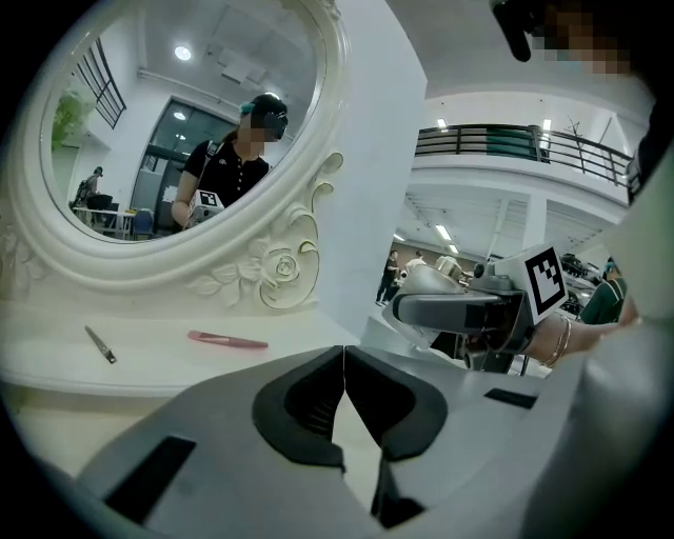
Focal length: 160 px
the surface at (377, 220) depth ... 48.2 cm
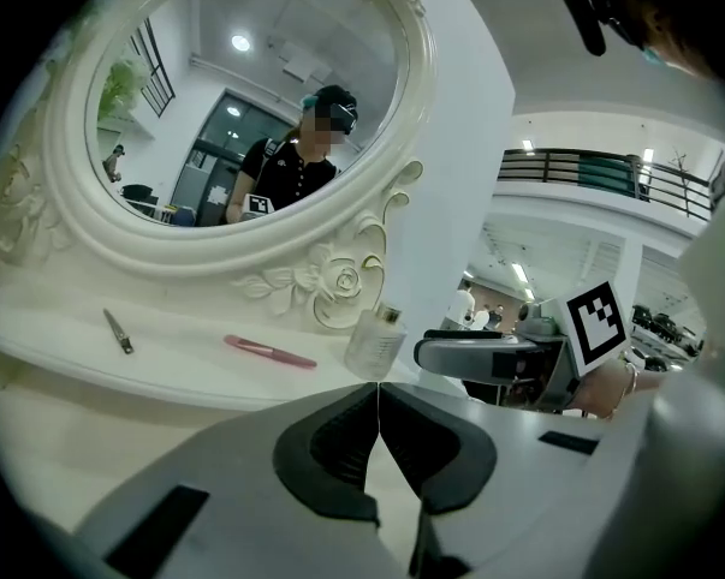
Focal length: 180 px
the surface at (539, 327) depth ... 11.7 cm
